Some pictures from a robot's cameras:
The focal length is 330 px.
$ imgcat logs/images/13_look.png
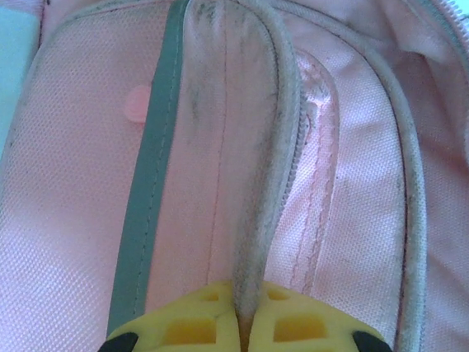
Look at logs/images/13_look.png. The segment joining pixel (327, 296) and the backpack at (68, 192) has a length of 4.1 inches.
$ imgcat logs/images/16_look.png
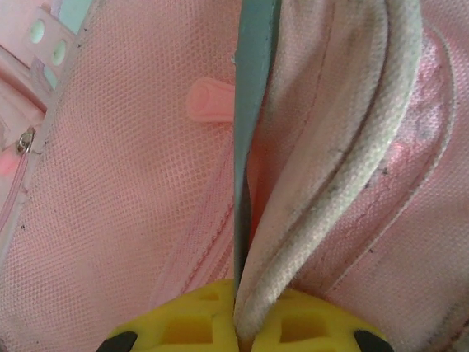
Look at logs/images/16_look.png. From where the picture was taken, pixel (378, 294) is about 3.1 inches away.
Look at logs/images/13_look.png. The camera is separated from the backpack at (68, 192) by 4.9 inches.
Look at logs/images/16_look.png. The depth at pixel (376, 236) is 3.1 inches.
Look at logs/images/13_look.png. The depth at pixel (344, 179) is 4.9 inches.
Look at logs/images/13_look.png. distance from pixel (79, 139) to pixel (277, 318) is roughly 4.0 inches
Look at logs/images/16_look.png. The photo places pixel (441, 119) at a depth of 3.0 inches.
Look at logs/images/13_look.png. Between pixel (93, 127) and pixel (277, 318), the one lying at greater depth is pixel (93, 127).
